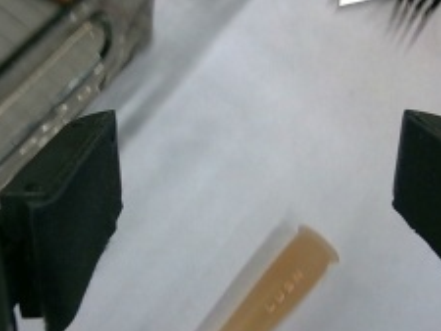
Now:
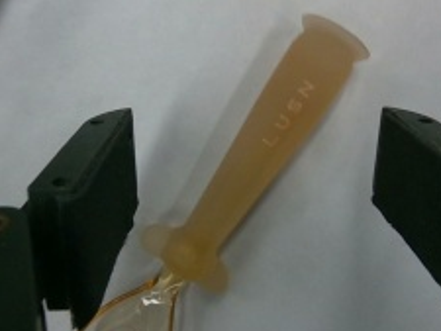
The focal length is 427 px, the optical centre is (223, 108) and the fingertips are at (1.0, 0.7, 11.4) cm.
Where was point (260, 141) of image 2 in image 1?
[262, 306]
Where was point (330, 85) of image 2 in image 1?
[312, 277]
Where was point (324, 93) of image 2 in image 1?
[308, 281]
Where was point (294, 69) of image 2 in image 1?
[290, 260]
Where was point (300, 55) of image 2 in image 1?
[295, 252]
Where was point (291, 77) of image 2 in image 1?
[288, 265]
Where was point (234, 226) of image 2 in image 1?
out of view
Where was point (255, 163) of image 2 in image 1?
[255, 323]
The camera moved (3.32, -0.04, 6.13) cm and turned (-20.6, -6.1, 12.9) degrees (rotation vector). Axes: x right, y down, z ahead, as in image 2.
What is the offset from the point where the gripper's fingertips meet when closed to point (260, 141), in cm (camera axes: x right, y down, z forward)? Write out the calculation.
Same point in image 1: (262, 306)
Lens distortion: small
With the camera's turn undone = (262, 306) rotated by (20.6, 6.1, -12.9) degrees = (327, 126)
Parallax in x = 327 - 260 = 67 px
Pixels from centre = 327 - 223 = 104 px
Depth = (focal length * move right - pixels from centre * move ahead) / parallax = (427 * 3.32 - 104 * 6.13) / 67 = (1417.64 - 637.52) / 67 = 780.12 / 67 = 11.6 cm
Right of the camera = (x - centre x) * depth / focal length = (260 - 223) * 11.6 / 427 = 1.0 cm
Down from the camera = (y - centre y) * depth / focal length = (141 - 108) * 11.6 / 427 = 0.9 cm
From the fingertips = (right, down, depth) - fingertips = (1.0, 0.9, 11.6) - (1.0, 0.7, 11.4) = (0.0, 0.2, 0.2) cm
Would closing now pinch that exact spot? yes
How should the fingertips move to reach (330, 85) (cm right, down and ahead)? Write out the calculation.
Same point in image 1: (312, 277)
Lens distortion: small
With the camera's turn undone = (312, 277) rotated by (20.6, 6.1, -12.9) degrees = (371, 91)
Parallax in x = 371 - 330 = 41 px
Pixels from centre = 371 - 223 = 148 px
Depth = (focal length * move right - pixels from centre * move ahead) / parallax = (427 * 3.32 - 148 * 6.13) / 41 = (1417.64 - 907.24) / 41 = 510.4 / 41 = 12.4 cm
Right of the camera = (x - centre x) * depth / focal length = (330 - 223) * 12.4 / 427 = 3.1 cm
Down from the camera = (y - centre y) * depth / focal length = (85 - 108) * 12.4 / 427 = -0.7 cm
From the fingertips = (right, down, depth) - fingertips = (3.1, -0.7, 12.4) - (1.0, 0.7, 11.4) = (2.1, -1.4, 1.0) cm
Would closing now pinch that exact spot? no
